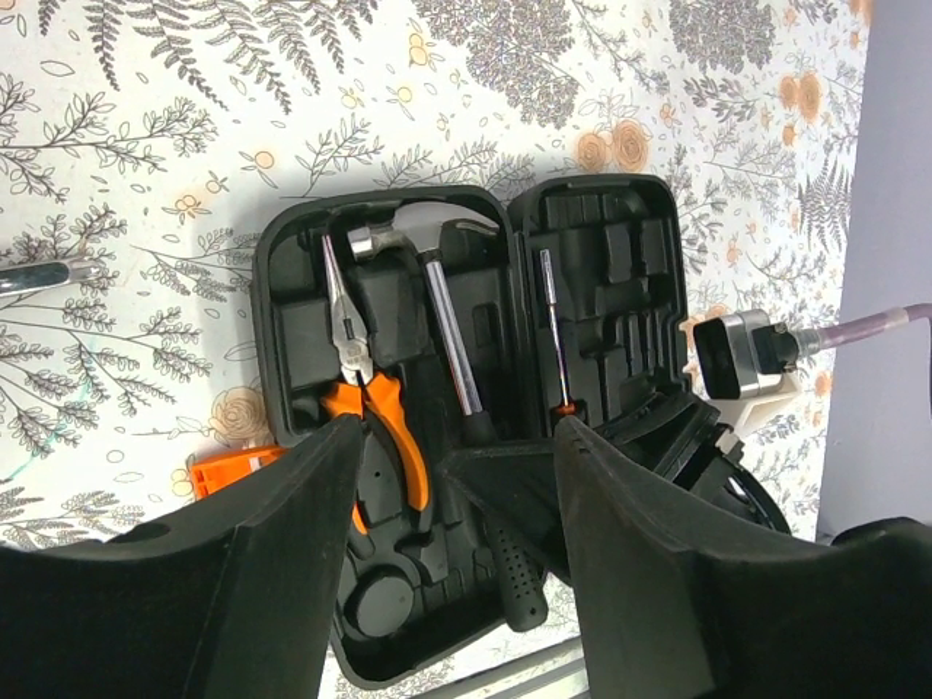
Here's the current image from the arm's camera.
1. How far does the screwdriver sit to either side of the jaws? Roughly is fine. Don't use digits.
Five centimetres to the right.
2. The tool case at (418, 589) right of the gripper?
Nope.
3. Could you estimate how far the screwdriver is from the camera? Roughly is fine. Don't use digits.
Thirty-five centimetres.
